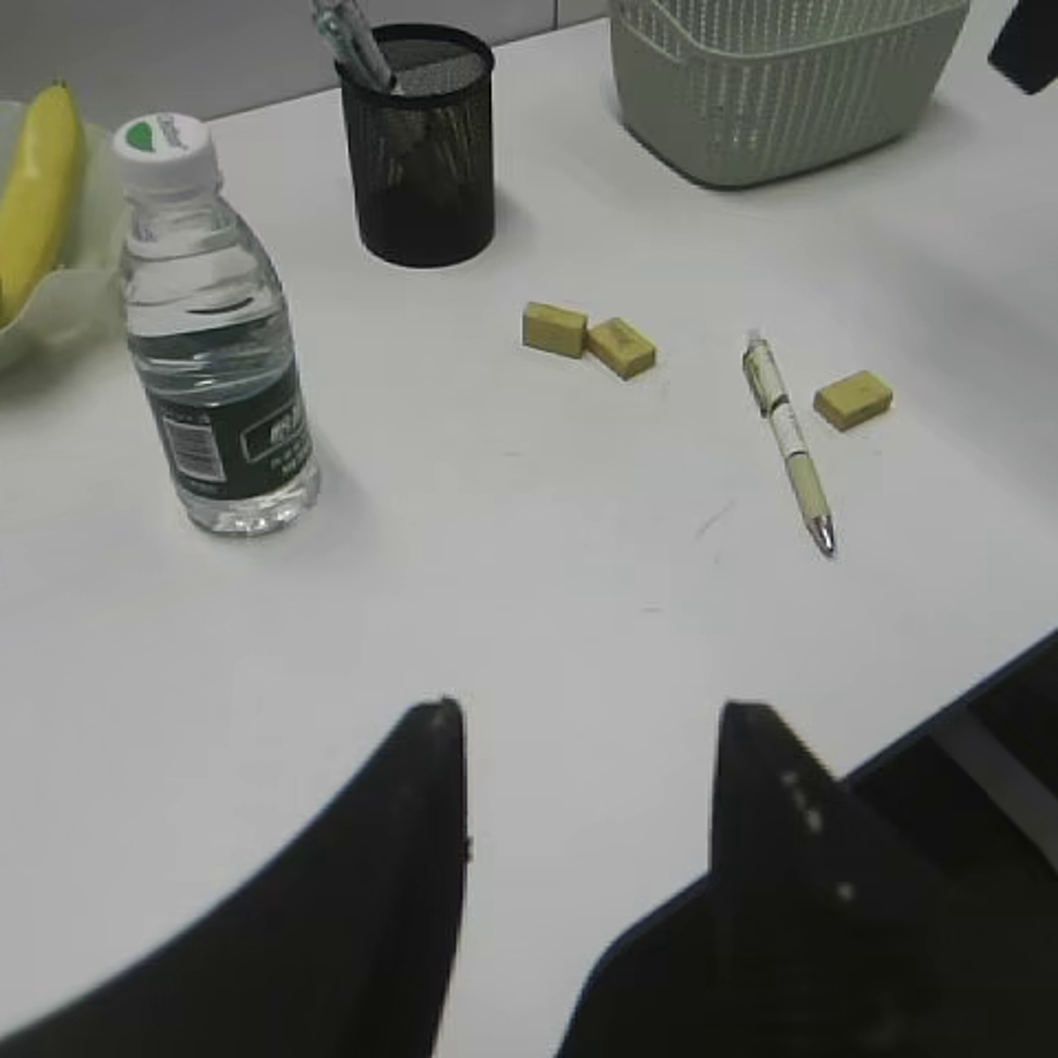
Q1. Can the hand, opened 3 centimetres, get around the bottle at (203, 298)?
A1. Nope

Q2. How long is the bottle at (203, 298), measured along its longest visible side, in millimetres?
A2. 169 millimetres

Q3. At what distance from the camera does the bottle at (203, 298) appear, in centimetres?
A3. 37.8 centimetres

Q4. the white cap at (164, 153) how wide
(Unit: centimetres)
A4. 2.9 centimetres

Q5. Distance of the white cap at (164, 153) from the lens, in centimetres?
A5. 35.0 centimetres

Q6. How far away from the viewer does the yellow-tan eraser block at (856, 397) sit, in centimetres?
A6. 51.8 centimetres

